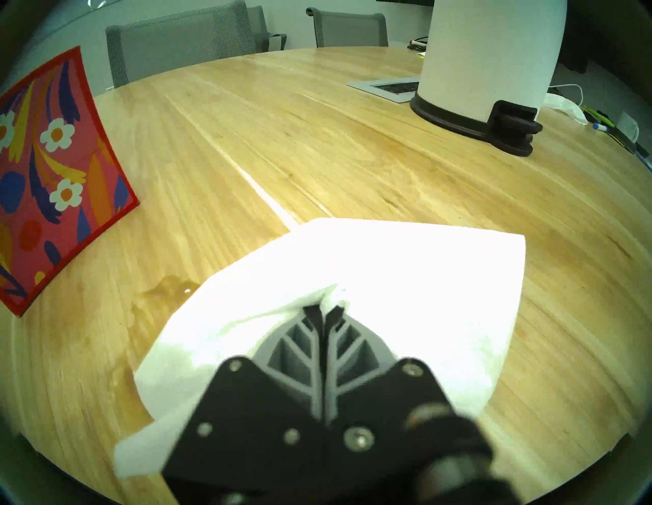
pixel [146, 71] to the spill near [165, 287] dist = 0.834 metres
pixel [154, 306]–pixel [319, 258] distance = 0.090 metres
nearer to lens (the spill near [165, 287] / pixel [146, 71]) = the spill near [165, 287]
pixel [481, 121] camera depth = 0.263 metres
pixel [301, 56] distance to camera = 0.637 metres
measured distance pixel [481, 121] to pixel [301, 56] = 0.600 metres
pixel [252, 186] ↔ pixel [167, 305] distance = 0.107 metres
pixel [154, 306]/pixel [252, 186] farther from lens = pixel [252, 186]
